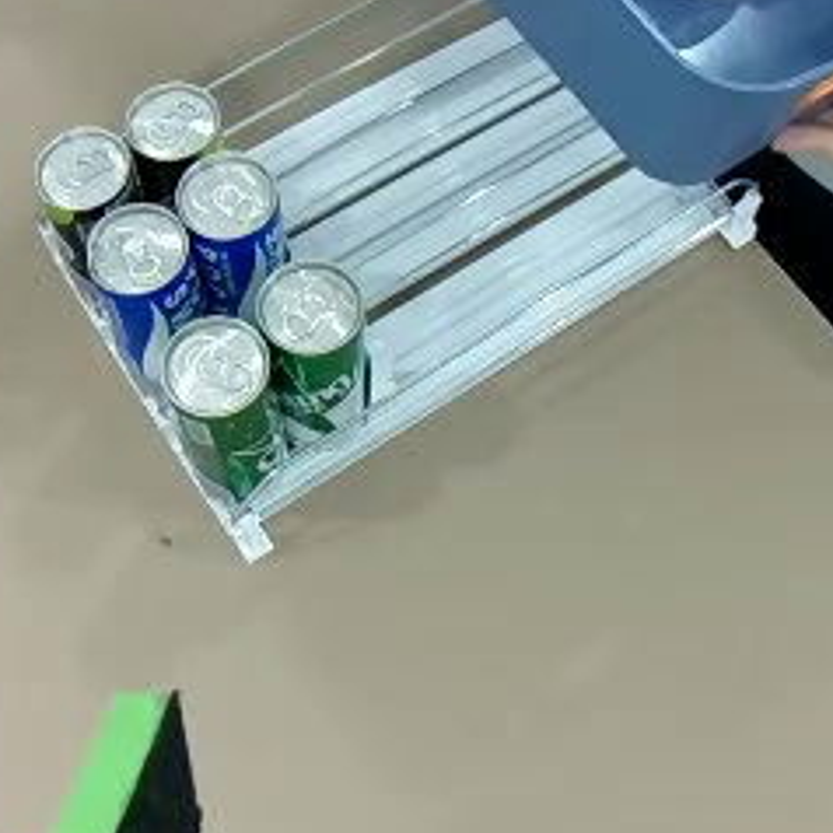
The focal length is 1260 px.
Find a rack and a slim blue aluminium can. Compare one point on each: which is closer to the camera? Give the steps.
Rack: at (442, 169), depth ≈ 79.2 cm
Slim blue aluminium can: at (138, 250), depth ≈ 59.8 cm
Compare the depths: 59.8 < 79.2
Closer: slim blue aluminium can
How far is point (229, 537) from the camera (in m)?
0.690
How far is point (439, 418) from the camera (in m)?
0.728
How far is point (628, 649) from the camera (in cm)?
68.3
